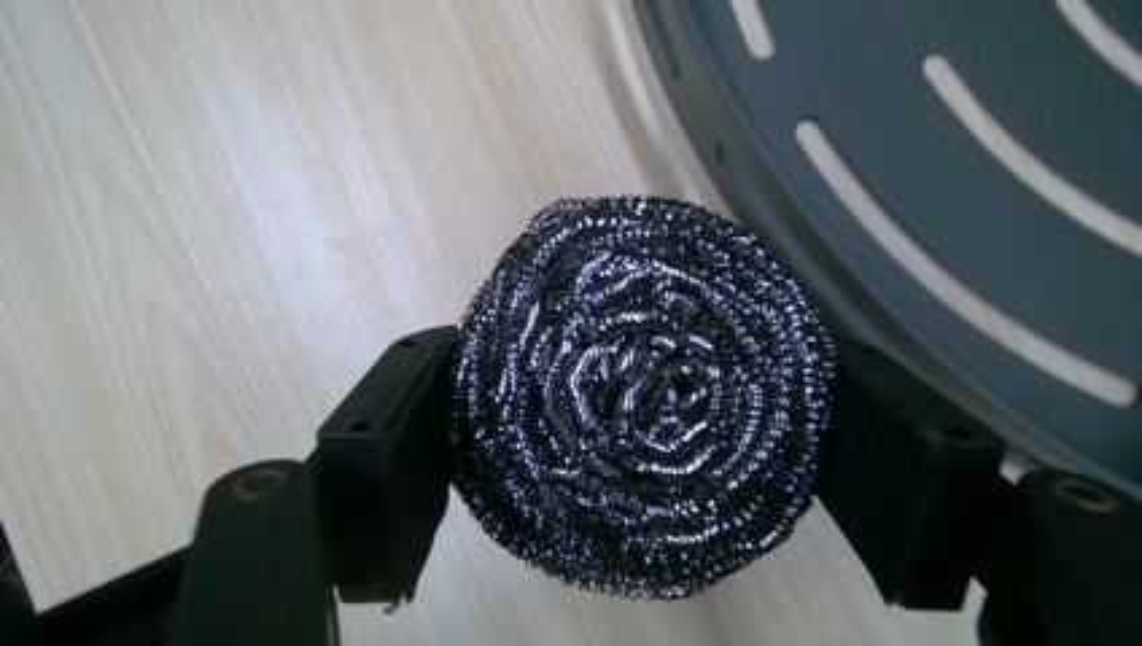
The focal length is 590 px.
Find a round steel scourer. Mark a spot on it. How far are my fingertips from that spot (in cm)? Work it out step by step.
Where the fingertips would meet: pixel (616, 356), depth: about 11.2 cm
Round steel scourer: pixel (647, 362), depth: about 7.9 cm
Forward = object depth - fingertip depth = 7.9 - 11.2 = -3.3 cm
Right of the fingertips: about 0.2 cm
Down from the fingertips: about -0.1 cm
Straight-line distance = sqrt(forward^2 + right^2 + down^2) = sqrt((-3.3)^2 + 0.2^2 + (-0.1)^2) = 3.3 cm
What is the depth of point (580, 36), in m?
0.17
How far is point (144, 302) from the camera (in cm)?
17.6
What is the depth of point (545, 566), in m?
0.08
